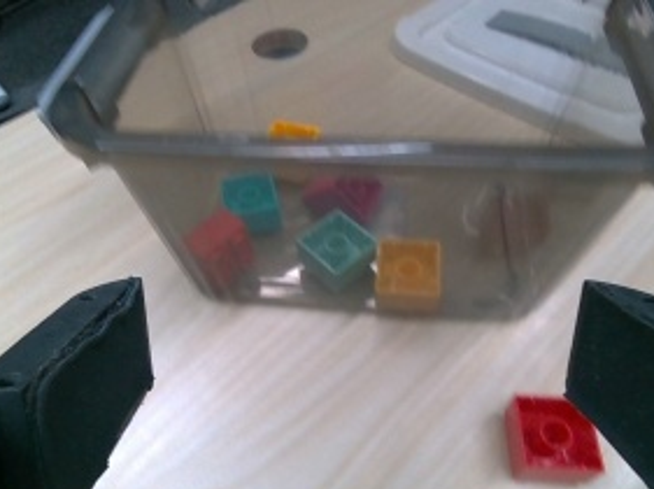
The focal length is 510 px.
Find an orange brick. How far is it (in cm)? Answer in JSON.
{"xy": [408, 257], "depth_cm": 22.6}
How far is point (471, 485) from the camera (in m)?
0.223
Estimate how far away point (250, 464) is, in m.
0.235
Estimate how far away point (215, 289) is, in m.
0.275
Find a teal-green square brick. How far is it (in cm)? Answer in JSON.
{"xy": [336, 245], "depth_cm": 22.4}
